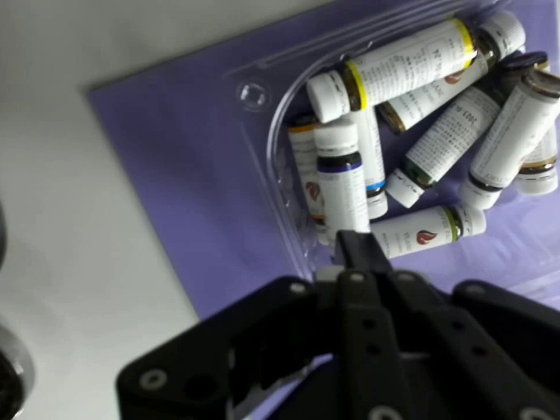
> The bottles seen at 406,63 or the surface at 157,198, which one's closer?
bottles seen at 406,63
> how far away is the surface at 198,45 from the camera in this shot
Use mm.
232
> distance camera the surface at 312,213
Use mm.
254
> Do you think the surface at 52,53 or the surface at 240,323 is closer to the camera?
surface at 240,323
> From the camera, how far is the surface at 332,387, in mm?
87
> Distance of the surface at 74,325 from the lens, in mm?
301
